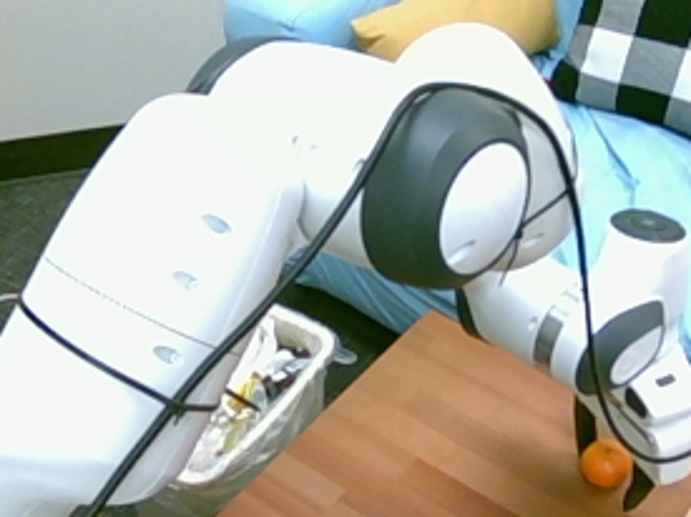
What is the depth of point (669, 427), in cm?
93.7
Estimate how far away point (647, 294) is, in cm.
86.2
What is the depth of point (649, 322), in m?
0.849
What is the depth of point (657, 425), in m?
0.937
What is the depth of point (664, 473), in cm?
95.6
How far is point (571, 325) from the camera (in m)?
0.848
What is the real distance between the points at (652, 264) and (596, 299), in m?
0.061
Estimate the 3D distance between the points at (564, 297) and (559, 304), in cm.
0.8
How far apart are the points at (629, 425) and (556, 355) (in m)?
0.181
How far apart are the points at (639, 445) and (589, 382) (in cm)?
16.7
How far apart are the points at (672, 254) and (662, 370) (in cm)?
12.8
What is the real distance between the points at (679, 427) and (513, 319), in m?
0.201
